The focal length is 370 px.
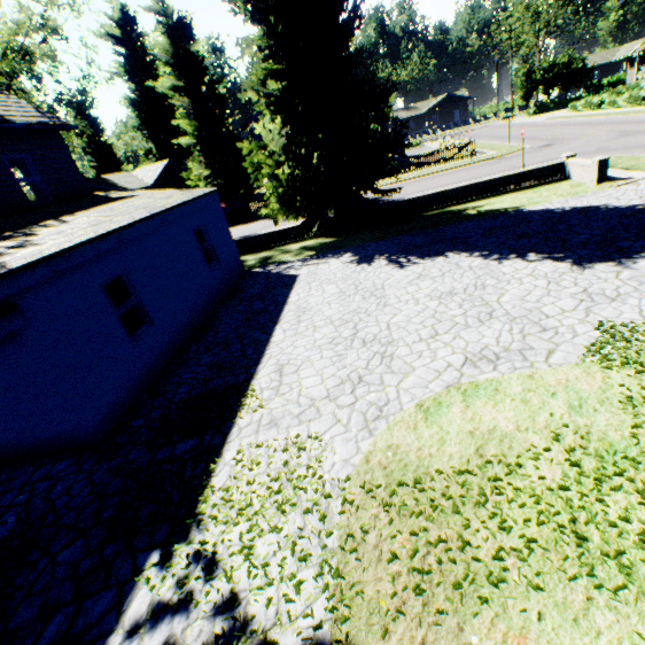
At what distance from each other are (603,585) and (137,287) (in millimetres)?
9925

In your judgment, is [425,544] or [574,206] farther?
[574,206]

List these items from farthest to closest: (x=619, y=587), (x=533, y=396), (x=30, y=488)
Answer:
(x=30, y=488), (x=533, y=396), (x=619, y=587)

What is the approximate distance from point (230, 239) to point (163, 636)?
13.5 meters

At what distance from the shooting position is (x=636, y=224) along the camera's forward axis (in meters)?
9.86

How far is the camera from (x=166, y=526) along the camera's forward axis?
202 inches

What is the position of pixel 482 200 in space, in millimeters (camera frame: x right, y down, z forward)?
(7439, -5638, 16676)

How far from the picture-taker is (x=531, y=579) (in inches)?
132

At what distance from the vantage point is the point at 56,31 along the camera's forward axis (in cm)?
2116

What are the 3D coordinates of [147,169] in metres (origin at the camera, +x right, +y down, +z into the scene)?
(-21.84, -19.21, 47.57)

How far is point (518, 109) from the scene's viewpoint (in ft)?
223

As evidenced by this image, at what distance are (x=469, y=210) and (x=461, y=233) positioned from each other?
3267 millimetres

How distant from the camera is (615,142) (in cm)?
2054

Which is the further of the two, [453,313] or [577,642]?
[453,313]

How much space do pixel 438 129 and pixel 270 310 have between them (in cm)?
7445

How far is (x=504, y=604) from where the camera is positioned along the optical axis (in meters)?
3.26

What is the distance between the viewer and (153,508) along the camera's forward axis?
5488mm

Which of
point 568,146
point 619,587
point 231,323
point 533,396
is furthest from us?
point 568,146

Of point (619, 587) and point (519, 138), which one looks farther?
point (519, 138)

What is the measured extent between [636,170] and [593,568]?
673 inches

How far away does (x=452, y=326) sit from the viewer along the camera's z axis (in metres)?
7.71

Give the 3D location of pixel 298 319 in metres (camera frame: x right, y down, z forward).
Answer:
(-0.62, -0.07, 10.13)

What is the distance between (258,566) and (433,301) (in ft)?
22.2
